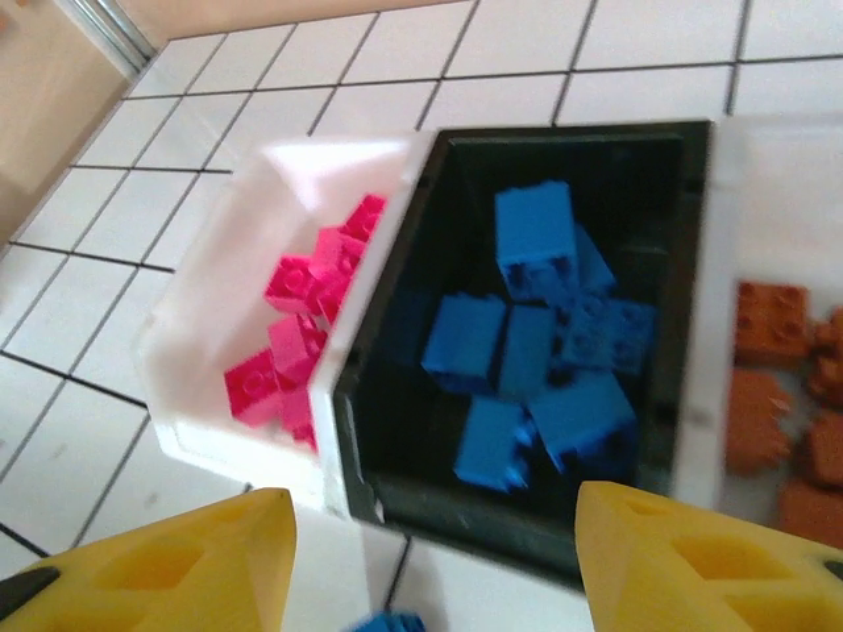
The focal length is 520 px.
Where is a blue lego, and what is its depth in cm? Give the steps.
Position in the image: (498, 435)
Endpoints: (488, 487), (505, 403)
Size in the image = √((505 − 488)² + (487 − 403)²) = 86 px
Physical size ≈ 3.2 cm
Depth = focal length × physical size / size in the image = 520 × 3.2 / 86 = 19.3 cm
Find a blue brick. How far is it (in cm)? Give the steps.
Position in the image: (531, 325)
Endpoints: (504, 349), (549, 356)
Size in the image = √((549 − 504)² + (356 − 349)²) = 46 px
Physical size ≈ 2.0 cm
Depth = focal length × physical size / size in the image = 520 × 2.0 / 46 = 22.6 cm
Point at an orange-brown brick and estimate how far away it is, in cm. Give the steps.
Position in the image: (771, 323)
Endpoints: (769, 365), (776, 286)
Size in the image = √((776 − 769)² + (365 − 286)²) = 79 px
Physical size ≈ 3.3 cm
Depth = focal length × physical size / size in the image = 520 × 3.3 / 79 = 21.7 cm
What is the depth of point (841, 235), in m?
0.22
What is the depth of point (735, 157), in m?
0.19
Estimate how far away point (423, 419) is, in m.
0.25
